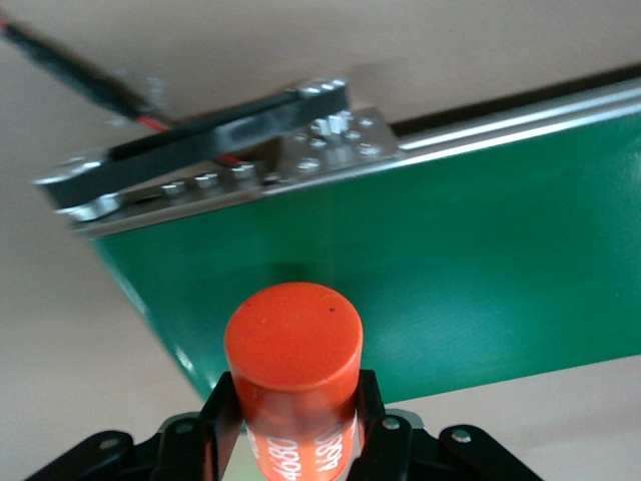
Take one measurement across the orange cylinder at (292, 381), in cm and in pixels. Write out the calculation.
Actual span ≈ 4.0 cm
Endpoints: (233, 381), (357, 381)
Span in the image = 357 - 233 = 124 px
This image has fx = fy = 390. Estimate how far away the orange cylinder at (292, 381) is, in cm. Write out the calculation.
Distance from the camera = focal length * actual span / span in the image = 390 * 4.0 / 124 = 12.6 cm
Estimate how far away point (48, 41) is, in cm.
17.3
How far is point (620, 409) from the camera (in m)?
0.387
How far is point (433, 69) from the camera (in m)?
0.191
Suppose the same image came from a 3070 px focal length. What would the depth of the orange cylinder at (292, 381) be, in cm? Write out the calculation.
Distance from the camera = focal length * actual span / span in the image = 3070 * 4.0 / 124 = 99.0 cm
